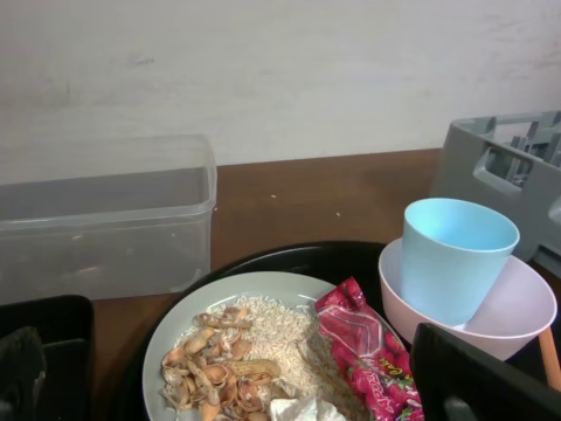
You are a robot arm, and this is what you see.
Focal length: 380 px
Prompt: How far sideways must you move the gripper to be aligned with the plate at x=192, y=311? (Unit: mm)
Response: 31 to the left

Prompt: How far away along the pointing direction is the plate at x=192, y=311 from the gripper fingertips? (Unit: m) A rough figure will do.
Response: 0.18

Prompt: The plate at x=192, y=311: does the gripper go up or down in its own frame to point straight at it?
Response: down

